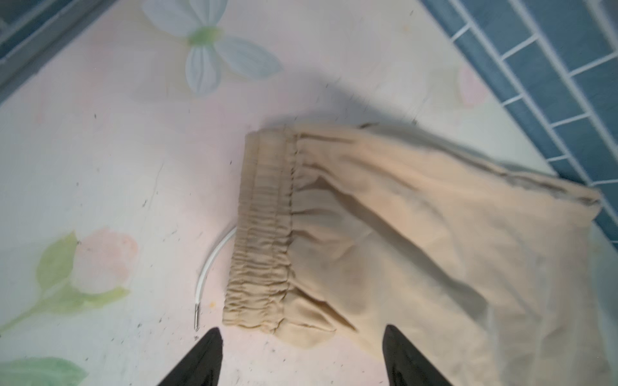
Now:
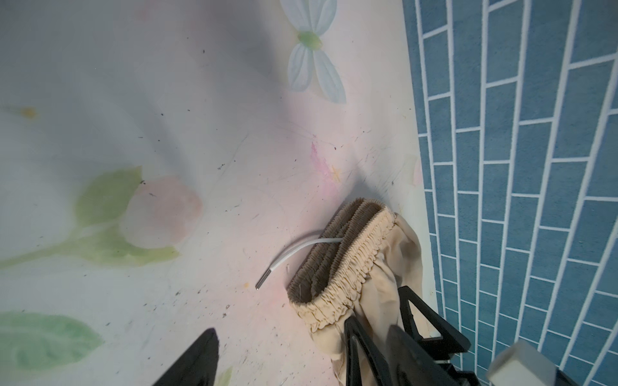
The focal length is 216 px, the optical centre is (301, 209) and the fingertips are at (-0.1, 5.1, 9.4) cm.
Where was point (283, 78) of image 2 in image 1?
[186, 89]
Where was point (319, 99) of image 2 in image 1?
[241, 85]
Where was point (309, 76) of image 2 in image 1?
[217, 70]
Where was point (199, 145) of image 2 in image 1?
[117, 193]
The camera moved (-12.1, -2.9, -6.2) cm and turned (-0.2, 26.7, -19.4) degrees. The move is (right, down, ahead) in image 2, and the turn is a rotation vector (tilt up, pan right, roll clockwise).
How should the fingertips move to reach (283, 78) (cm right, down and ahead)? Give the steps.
Same point in image 1: (186, 89)
Lens distortion: small
Without the rotation = (186, 89) rotated by (0.2, -26.7, 19.4) degrees = (83, -30)
Disparity in x = 83 - 283 = -200 px
Pixels from centre = 83 - 301 = -218 px
Depth = (focal length * move right - pixels from centre * move ahead) / disparity = (216 * (-12.1) - (-218) * (-6.2)) / (-200) = (-2613.6 - 1351.6) / (-200) = -3965.2 / (-200) = 19.8 cm
Right of the camera ~ -1.6 cm
Down from the camera ~ -11.3 cm
Offset = (right, down, depth) - fingertips = (-1.6, -11.3, 19.8) - (-0.1, 5.1, 9.4) = (-1.5, -16.4, 10.4) cm
Would closing now pinch that exact spot? no
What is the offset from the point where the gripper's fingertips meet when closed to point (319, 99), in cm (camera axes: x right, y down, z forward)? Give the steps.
Same point in image 1: (241, 85)
Lens distortion: small
Without the rotation = (241, 85) rotated by (0.2, -26.7, 19.4) degrees = (171, 20)
Disparity in x = 171 - 319 = -148 px
Pixels from centre = 171 - 301 = -130 px
Depth = (focal length * move right - pixels from centre * move ahead) / disparity = (216 * (-12.1) - (-130) * (-6.2)) / (-148) = (-2613.6 - 806) / (-148) = -3419.6 / (-148) = 23.1 cm
Right of the camera ~ 1.9 cm
Down from the camera ~ -11.0 cm
Offset = (right, down, depth) - fingertips = (1.9, -11.0, 23.1) - (-0.1, 5.1, 9.4) = (2.0, -16.1, 13.7) cm
Would closing now pinch that exact spot? no
